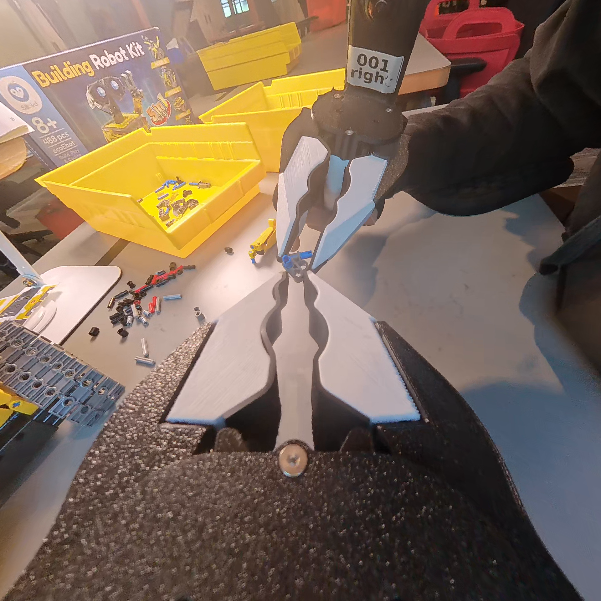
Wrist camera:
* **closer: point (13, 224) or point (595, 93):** Point (595, 93).
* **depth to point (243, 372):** 3.0 in.
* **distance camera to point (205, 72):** 32.9 in.
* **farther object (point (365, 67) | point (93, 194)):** Point (93, 194).
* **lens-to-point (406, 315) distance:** 9.0 in.
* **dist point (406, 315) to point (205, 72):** 41.8 in.
